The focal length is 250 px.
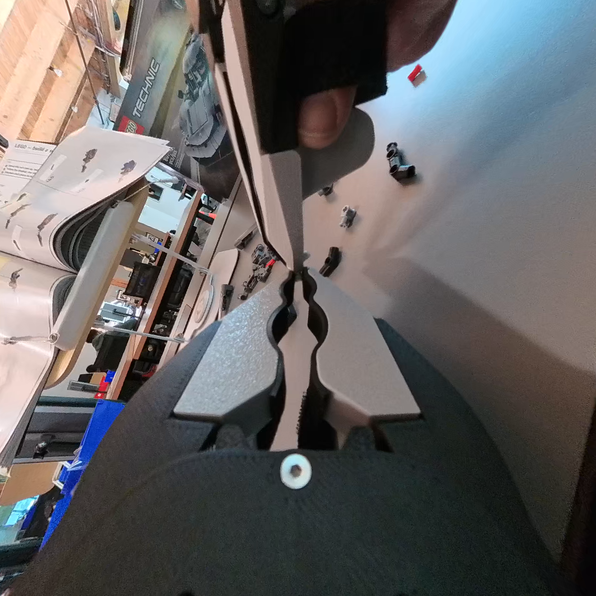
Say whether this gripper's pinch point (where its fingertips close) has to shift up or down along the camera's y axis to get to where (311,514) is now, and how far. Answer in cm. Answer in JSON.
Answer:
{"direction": "down", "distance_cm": 5.3}

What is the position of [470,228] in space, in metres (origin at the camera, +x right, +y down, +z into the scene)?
(0.082, -0.033, 0.119)

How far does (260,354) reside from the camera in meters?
0.08

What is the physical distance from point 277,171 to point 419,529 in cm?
10.9

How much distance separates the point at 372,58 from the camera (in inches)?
3.33

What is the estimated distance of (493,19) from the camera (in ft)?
0.49

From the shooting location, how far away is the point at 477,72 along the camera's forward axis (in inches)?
5.68

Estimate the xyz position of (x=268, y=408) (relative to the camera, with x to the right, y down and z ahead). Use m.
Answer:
(-0.008, 0.031, 0.071)

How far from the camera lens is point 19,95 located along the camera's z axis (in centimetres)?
395.3

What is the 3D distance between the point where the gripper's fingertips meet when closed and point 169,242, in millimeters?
4066

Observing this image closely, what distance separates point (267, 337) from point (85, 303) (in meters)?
0.36

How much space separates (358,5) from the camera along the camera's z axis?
0.252ft

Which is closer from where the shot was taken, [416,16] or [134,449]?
[134,449]

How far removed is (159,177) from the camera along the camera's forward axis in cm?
413.2

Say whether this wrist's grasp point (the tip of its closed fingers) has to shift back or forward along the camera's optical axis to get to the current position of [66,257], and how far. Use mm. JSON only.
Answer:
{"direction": "forward", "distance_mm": 169}

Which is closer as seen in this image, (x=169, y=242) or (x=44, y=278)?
(x=44, y=278)

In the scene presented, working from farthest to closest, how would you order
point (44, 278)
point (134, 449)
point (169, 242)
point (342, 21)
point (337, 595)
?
point (169, 242) → point (44, 278) → point (342, 21) → point (134, 449) → point (337, 595)

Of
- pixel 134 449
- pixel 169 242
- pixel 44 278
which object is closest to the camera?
pixel 134 449

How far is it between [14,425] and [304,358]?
38.5cm

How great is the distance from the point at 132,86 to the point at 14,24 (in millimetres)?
5942

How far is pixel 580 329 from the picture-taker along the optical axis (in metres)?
0.08

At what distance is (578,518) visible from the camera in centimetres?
6.9

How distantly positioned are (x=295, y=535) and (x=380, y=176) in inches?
7.99

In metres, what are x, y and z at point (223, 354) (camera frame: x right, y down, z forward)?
(-0.024, 0.018, 0.080)

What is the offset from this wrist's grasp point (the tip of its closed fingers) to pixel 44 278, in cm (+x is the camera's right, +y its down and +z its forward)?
(-32.8, -0.9, 17.2)

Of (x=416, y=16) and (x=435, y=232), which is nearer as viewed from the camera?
(x=416, y=16)

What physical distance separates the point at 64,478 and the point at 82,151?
6.626 feet
